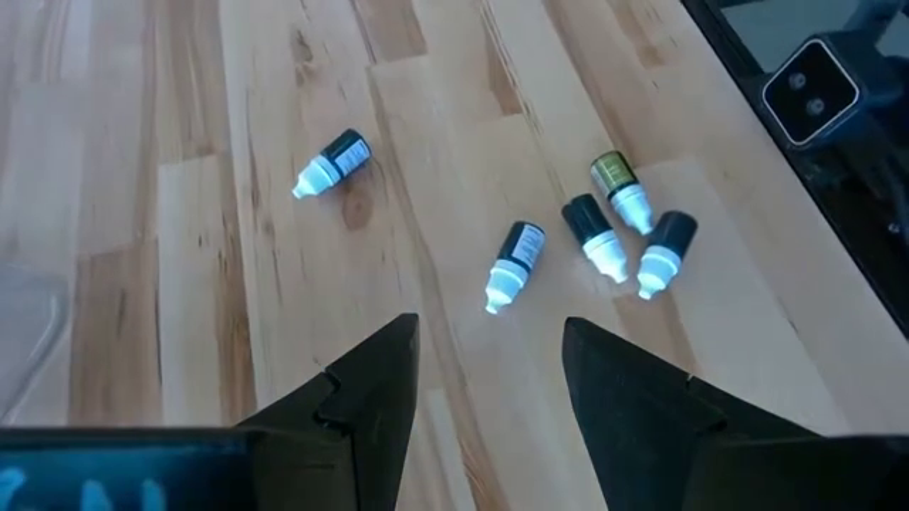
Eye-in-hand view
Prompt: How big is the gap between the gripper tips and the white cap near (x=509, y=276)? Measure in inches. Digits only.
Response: 4.6

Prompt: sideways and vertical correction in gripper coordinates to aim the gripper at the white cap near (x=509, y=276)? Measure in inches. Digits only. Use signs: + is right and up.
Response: (0.6, -1.2)

